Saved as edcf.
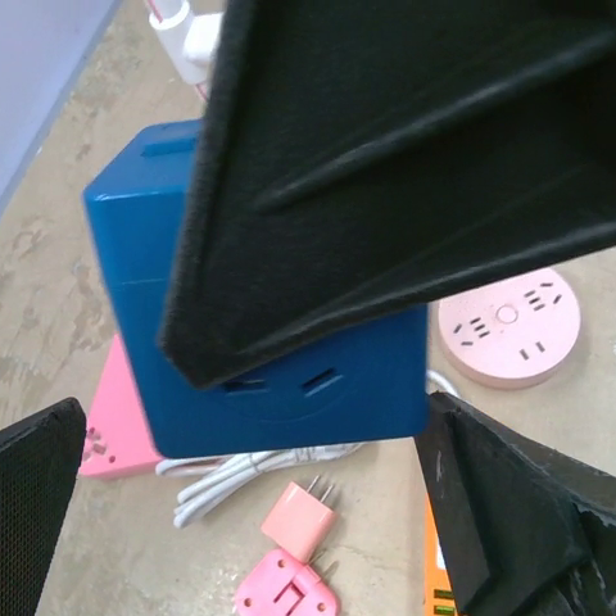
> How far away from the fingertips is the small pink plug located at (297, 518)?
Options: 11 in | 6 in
11 in
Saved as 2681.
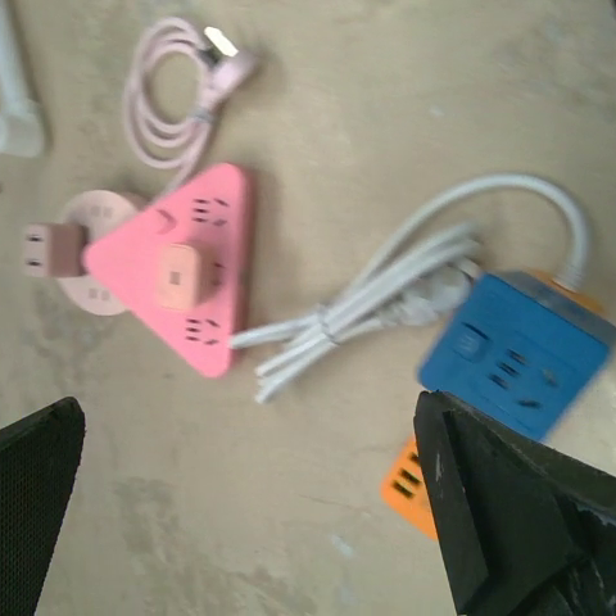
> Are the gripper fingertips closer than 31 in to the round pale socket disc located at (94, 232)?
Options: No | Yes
Yes
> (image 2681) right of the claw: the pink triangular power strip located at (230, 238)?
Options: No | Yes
No
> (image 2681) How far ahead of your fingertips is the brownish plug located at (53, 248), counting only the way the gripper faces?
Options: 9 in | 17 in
9 in
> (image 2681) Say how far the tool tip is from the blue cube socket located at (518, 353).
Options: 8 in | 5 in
5 in
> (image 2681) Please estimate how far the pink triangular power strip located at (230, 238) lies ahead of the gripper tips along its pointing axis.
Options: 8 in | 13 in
8 in
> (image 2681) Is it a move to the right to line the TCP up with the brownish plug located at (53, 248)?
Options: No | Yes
No
